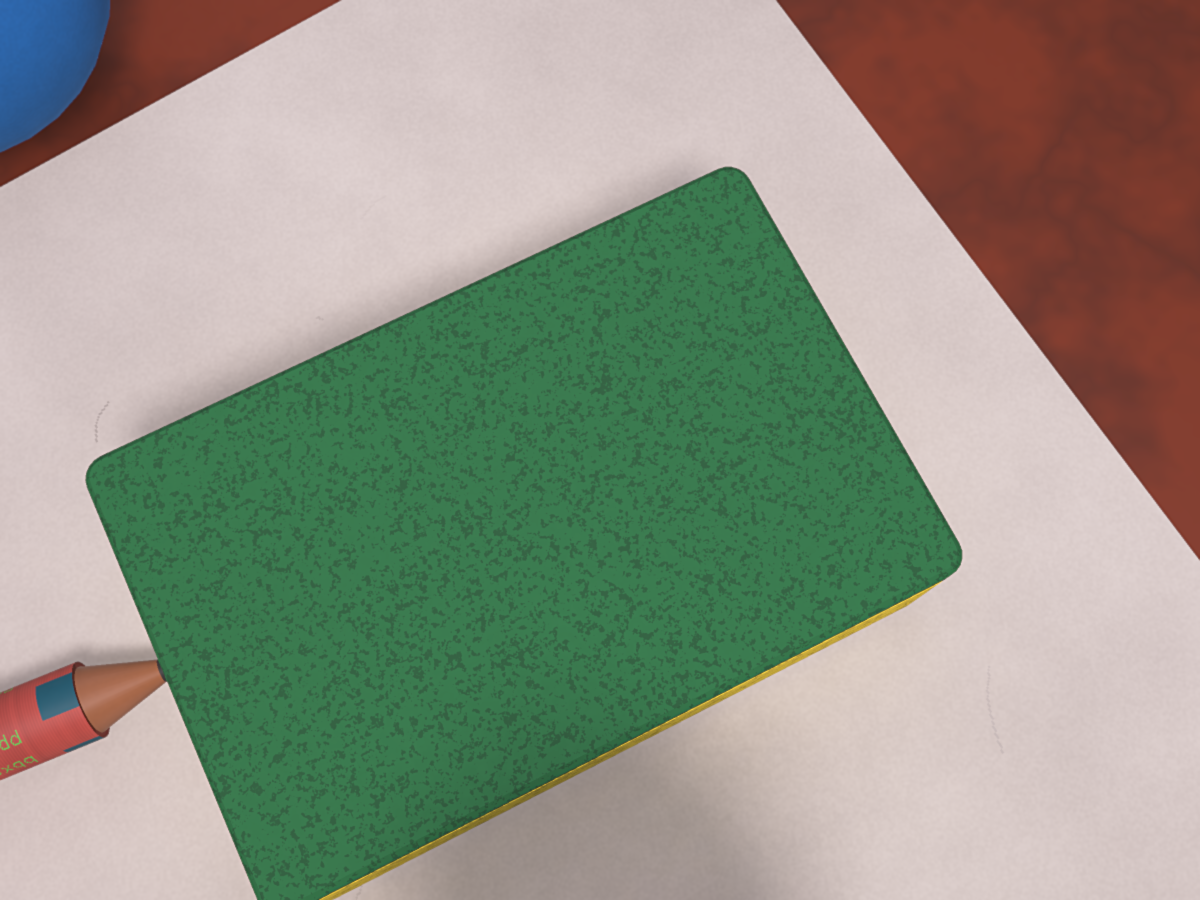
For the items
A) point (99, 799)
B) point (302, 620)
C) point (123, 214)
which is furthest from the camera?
point (123, 214)

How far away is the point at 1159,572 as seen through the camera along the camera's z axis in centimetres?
23.5

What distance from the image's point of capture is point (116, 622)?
234 millimetres

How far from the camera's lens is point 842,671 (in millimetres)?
231

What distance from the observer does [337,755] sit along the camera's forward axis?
0.195 m

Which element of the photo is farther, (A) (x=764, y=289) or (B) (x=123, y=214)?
(B) (x=123, y=214)

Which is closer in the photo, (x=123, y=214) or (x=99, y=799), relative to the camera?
(x=99, y=799)

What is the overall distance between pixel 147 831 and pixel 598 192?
13.6 cm

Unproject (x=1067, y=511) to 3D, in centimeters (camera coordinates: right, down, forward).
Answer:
(8.1, 1.1, 23.7)

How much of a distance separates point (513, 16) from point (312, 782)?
14.9cm

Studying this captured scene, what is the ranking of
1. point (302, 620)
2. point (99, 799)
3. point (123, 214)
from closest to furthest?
point (302, 620) < point (99, 799) < point (123, 214)

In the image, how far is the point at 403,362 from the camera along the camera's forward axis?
21.0cm

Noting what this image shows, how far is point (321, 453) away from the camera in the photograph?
20.6 cm

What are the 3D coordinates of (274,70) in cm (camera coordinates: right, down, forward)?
(-6.2, -7.2, 26.1)

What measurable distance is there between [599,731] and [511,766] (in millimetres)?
13

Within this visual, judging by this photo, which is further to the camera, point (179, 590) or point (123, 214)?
point (123, 214)

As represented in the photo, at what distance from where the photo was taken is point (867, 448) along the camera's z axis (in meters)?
0.206

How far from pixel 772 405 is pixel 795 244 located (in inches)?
2.11

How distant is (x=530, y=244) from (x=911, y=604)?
9.3 centimetres

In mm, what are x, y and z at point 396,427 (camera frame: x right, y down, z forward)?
(-31, -3, 207)

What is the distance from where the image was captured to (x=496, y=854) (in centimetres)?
22.4

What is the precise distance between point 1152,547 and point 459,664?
122 millimetres

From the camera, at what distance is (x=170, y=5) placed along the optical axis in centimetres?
26.5
